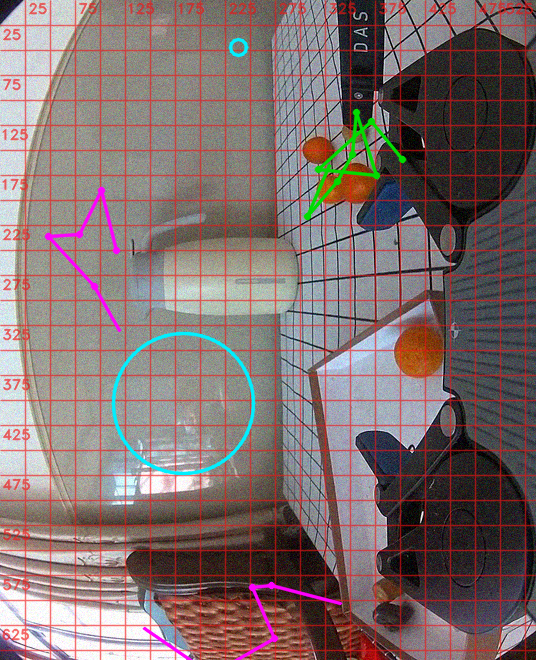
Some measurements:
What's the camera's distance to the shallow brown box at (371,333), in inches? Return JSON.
{"result_in": 9.3}
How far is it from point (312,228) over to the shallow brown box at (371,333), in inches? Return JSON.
{"result_in": 9.7}
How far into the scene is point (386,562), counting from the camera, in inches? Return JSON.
{"result_in": 2.9}
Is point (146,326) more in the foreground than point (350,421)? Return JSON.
{"result": false}
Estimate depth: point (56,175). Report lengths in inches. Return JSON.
{"result_in": 17.8}
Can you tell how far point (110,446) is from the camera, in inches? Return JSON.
{"result_in": 21.6}
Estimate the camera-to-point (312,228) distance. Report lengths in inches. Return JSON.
{"result_in": 16.9}
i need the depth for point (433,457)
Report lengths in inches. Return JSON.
{"result_in": 2.5}
